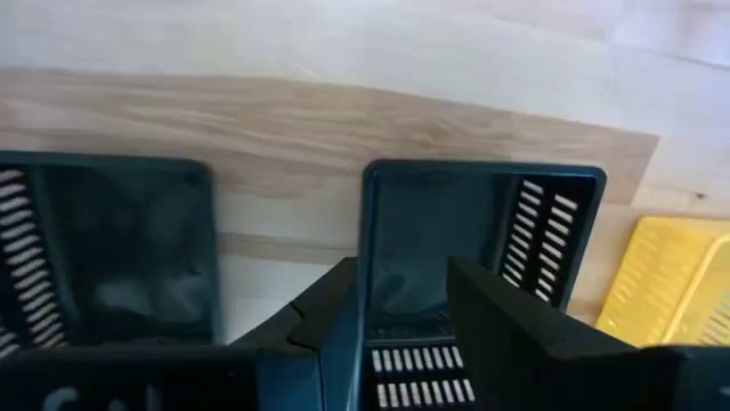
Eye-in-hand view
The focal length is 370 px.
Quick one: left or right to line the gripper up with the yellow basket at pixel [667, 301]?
Right
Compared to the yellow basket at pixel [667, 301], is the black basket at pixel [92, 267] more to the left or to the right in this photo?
Left
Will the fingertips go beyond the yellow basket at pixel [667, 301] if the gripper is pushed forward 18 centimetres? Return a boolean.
True
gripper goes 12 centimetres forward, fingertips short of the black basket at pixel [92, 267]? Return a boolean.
False
